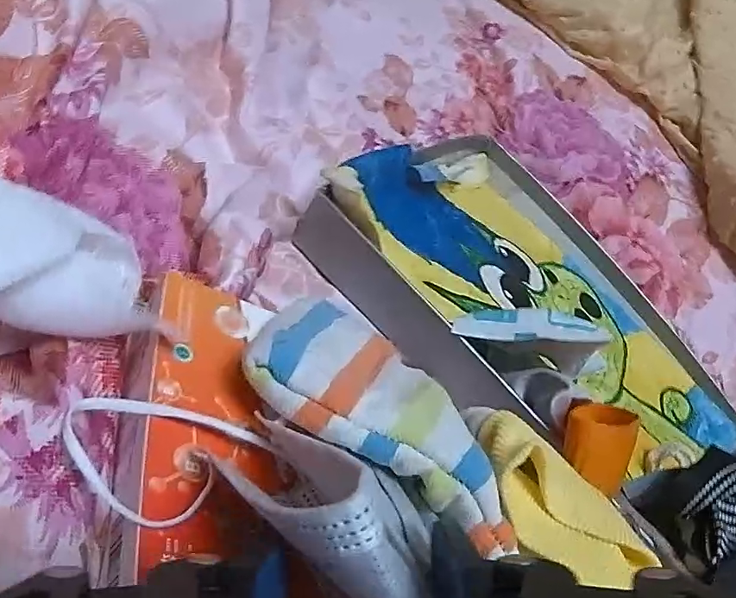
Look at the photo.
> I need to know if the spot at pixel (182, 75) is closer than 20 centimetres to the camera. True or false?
false
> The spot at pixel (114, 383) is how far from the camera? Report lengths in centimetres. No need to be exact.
19
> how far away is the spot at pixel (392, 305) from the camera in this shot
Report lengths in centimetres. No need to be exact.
33
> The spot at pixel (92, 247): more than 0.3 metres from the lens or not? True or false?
false
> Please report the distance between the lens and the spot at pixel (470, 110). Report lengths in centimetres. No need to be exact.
54
